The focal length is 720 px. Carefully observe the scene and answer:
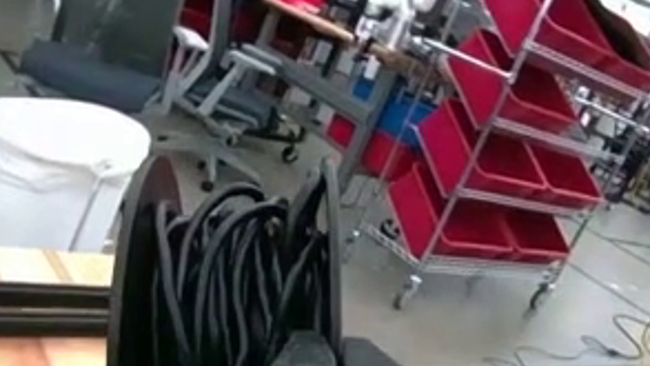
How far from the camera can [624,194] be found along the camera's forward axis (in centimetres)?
588.9

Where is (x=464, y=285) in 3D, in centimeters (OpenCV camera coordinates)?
(74.2, 55.5, 390.3)

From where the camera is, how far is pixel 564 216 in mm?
3853

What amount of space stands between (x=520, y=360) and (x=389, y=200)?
0.960 m

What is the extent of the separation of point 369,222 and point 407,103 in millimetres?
643

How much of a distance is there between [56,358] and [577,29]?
3.021 meters

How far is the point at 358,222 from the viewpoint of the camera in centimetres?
380.7

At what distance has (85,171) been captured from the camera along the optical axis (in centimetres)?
173.3

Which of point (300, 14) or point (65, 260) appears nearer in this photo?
point (65, 260)

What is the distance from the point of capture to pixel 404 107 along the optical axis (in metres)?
3.622

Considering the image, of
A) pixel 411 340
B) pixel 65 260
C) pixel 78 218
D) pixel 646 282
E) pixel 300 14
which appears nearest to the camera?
pixel 65 260

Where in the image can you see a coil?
(214, 318)

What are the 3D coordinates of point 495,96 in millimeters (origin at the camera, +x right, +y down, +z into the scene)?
(701, -353, 3090)

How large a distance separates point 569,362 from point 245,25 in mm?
2647

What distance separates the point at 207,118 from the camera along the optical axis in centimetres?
376.1

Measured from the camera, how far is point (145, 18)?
9.770 feet

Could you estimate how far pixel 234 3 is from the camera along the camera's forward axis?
4.230m
